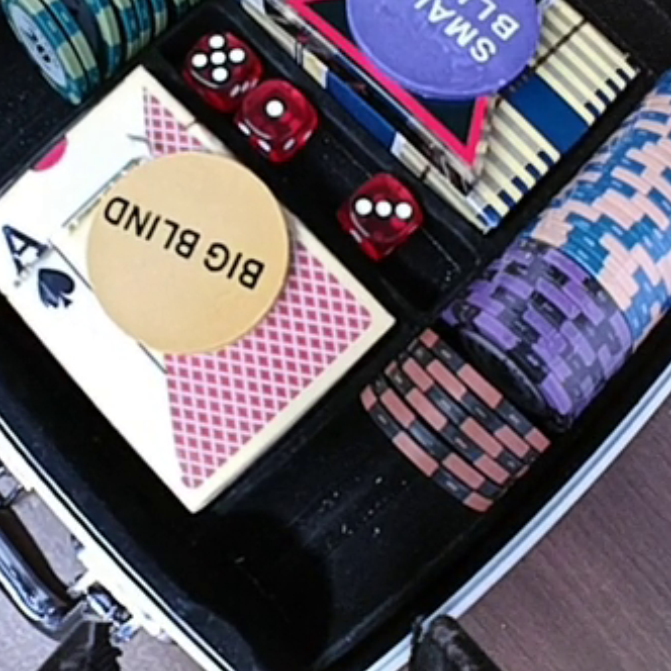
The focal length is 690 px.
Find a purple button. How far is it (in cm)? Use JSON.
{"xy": [443, 17], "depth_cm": 14.8}
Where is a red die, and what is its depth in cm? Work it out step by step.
Position in the image: (380, 215)
Edge pixels: (356, 240), (408, 189)
Span in the image = sqrt((408 - 356)^2 + (240 - 189)^2) = 73 px
Real span ≈ 1.8 cm
Depth = focal length * real span / span in the image = 690 * 1.8 / 73 = 17.0 cm
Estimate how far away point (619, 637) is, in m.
0.160
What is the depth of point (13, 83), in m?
0.190
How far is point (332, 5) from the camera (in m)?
0.154
